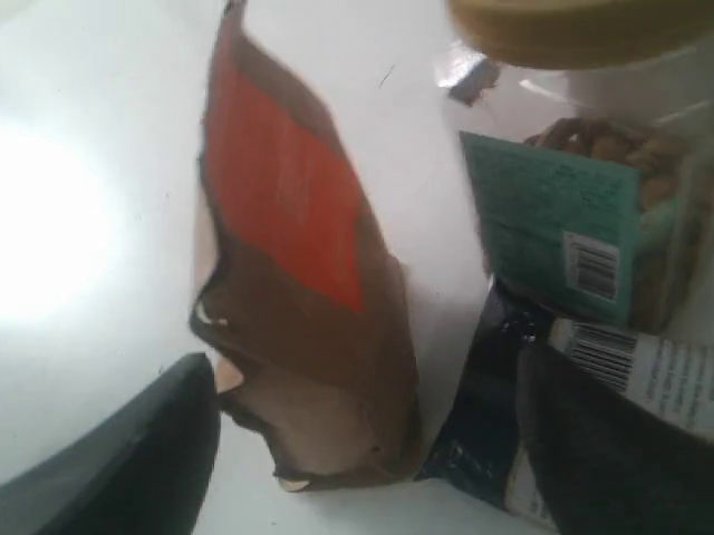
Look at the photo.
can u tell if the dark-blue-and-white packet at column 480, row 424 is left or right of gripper To bring the tool in line with the dark-blue-and-white packet at column 480, row 424, nudge it right.
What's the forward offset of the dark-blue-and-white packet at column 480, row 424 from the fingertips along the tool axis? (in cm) The gripper's remaining advance to be level with the dark-blue-and-white packet at column 480, row 424 is 7.7 cm.
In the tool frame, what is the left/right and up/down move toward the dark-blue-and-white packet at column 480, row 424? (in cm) Aligning the claw with the dark-blue-and-white packet at column 480, row 424 in the end effector's frame takes 4.8 cm right and 6.8 cm down.
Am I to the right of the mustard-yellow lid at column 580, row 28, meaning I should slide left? nope
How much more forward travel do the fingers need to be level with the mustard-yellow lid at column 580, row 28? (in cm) Depth-wise, along the approach, the mustard-yellow lid at column 580, row 28 lies in front of the fingers by 5.2 cm.
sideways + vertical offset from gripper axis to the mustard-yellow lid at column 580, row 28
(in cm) Aligning the claw with the mustard-yellow lid at column 580, row 28 in gripper coordinates takes 5.7 cm right and 7.6 cm up.
